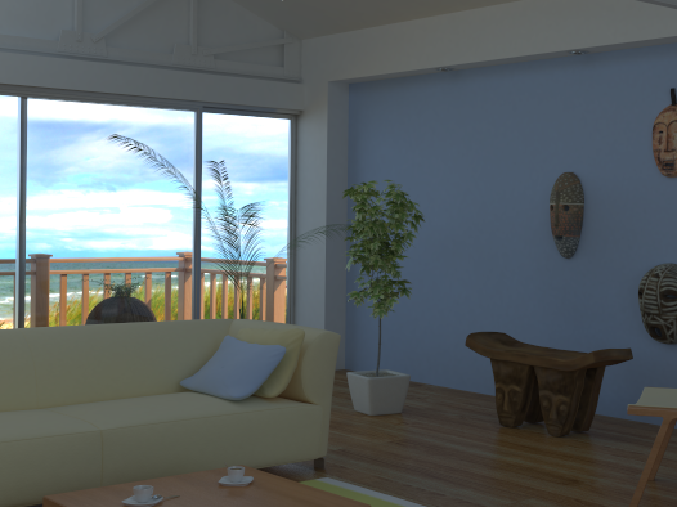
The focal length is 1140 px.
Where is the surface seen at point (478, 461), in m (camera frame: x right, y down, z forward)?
(0.68, 1.01, 5.54)

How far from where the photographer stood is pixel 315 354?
17.3 ft

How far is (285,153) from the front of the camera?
8.96 metres

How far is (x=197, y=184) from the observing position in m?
8.42

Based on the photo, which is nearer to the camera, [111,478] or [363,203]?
[111,478]

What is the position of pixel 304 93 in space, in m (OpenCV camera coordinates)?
(-0.26, -1.25, 8.89)

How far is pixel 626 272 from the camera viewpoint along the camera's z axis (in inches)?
262

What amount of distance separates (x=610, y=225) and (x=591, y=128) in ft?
2.03

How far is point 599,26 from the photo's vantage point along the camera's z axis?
6550 millimetres

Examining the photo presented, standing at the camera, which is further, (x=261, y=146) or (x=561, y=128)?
(x=261, y=146)

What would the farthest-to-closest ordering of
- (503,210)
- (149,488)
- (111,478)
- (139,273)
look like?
(139,273) > (503,210) > (111,478) > (149,488)

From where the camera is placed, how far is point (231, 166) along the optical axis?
28.4ft

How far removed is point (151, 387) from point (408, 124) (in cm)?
347

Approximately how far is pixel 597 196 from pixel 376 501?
114 inches

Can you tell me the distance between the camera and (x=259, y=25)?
8.75 metres

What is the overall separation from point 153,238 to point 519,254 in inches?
104

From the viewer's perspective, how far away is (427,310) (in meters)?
8.07

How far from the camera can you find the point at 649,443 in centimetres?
597

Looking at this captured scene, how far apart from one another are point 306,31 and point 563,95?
2.45 metres

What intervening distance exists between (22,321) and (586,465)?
3.99 m

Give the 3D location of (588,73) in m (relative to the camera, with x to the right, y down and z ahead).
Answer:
(1.53, -1.10, 6.87)

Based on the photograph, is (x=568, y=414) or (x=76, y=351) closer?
(x=76, y=351)

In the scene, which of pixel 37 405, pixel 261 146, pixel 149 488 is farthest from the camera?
pixel 261 146
